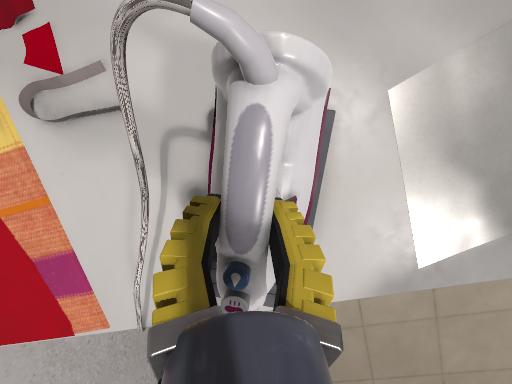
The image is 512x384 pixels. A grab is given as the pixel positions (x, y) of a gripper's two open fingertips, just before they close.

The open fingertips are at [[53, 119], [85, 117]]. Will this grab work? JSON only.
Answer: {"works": false, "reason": "slips"}

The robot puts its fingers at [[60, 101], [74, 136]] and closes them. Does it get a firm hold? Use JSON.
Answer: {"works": true}

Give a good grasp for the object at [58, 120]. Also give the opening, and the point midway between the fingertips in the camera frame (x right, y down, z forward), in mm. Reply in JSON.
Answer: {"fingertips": [[63, 109], [71, 128]], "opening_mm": 25, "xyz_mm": [-246, -95, 260]}

